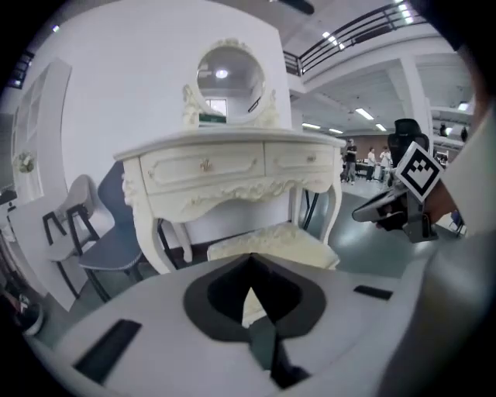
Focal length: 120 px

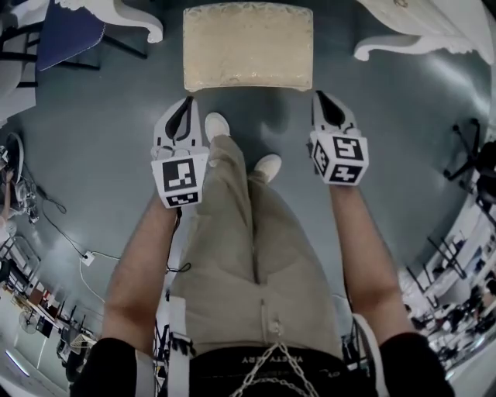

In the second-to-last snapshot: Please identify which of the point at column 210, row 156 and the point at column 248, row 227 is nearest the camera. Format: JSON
{"estimate": "point at column 210, row 156"}
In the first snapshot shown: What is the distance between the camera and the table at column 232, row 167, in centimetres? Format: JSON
{"estimate_cm": 33.6}
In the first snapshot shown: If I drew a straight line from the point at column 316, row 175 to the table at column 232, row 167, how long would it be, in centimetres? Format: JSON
{"estimate_cm": 33.7}
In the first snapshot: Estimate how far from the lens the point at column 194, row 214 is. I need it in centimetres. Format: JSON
{"estimate_cm": 32.0}
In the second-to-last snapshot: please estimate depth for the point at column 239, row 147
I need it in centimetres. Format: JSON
{"estimate_cm": 32.7}
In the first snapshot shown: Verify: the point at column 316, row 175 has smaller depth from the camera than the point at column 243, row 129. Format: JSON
{"estimate": false}
